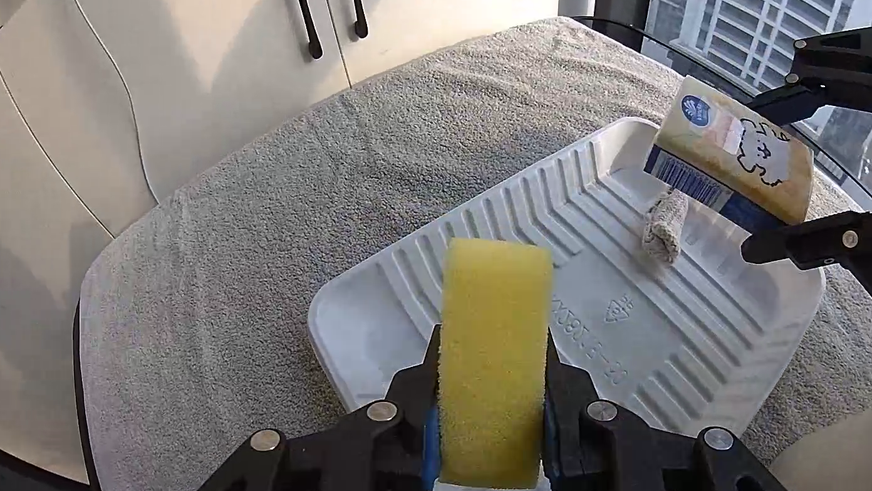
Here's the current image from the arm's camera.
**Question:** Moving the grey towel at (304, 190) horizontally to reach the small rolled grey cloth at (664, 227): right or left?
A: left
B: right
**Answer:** B

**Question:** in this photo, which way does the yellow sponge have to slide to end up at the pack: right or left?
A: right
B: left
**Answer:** A

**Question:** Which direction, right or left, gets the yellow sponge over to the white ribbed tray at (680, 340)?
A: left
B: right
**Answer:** B

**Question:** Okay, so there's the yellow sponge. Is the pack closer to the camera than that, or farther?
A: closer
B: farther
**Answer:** B

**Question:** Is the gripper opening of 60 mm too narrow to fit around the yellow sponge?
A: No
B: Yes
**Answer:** A

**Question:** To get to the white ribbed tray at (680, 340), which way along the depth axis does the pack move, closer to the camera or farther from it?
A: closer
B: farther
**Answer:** B

